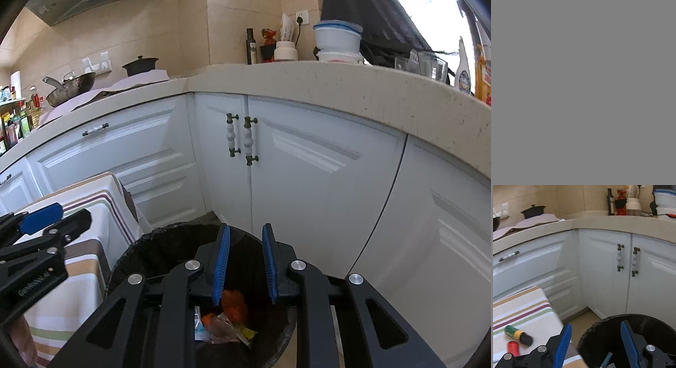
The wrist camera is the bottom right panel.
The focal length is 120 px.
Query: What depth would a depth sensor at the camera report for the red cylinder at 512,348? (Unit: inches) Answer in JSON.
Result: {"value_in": 6.0}
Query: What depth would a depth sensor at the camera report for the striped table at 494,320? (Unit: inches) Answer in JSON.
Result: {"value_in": 9.7}
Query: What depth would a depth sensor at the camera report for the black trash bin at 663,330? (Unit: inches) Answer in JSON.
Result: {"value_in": 10.0}
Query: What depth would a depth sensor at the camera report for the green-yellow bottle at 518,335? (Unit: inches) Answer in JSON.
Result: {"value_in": 7.0}
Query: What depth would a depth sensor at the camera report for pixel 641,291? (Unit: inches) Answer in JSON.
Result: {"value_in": 18.1}
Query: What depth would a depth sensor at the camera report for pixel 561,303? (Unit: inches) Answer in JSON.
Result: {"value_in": 34.0}
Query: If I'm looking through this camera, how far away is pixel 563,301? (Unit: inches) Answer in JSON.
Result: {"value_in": 33.9}
